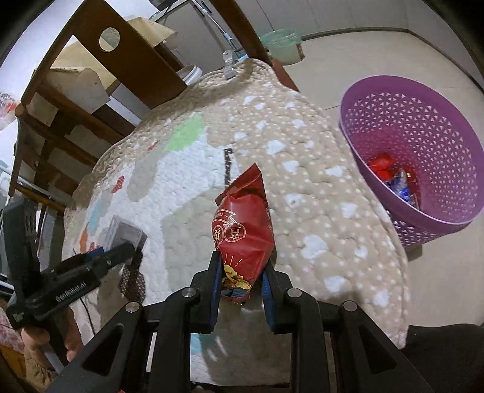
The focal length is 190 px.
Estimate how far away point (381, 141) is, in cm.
23.8
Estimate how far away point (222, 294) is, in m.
0.110
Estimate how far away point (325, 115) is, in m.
0.141
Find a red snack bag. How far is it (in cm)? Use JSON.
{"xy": [242, 235], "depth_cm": 10.1}
